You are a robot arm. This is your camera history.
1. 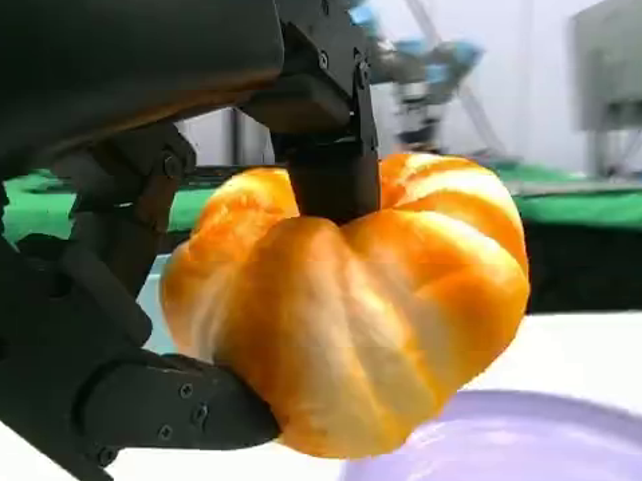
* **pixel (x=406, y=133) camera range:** 132.5 cm
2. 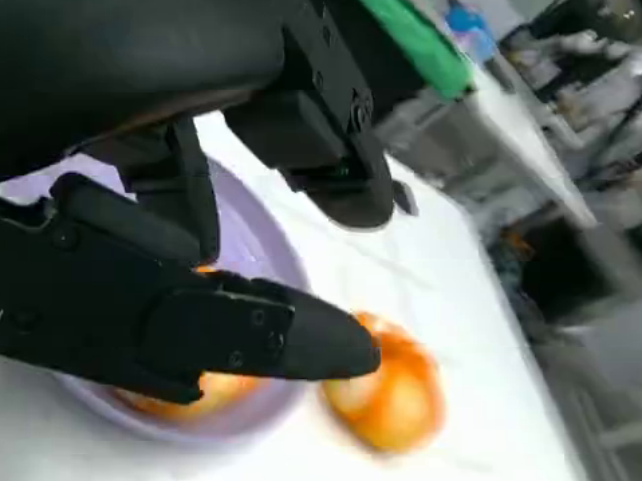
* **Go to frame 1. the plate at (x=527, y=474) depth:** 29.4 cm
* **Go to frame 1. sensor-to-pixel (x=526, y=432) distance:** 32.5 cm
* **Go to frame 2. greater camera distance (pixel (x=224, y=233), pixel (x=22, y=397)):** Pixel (x=224, y=233)
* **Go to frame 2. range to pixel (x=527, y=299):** 283.6 cm
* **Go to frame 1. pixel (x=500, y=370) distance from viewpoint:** 44.8 cm
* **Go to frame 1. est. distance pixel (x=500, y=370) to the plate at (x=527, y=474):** 15.9 cm
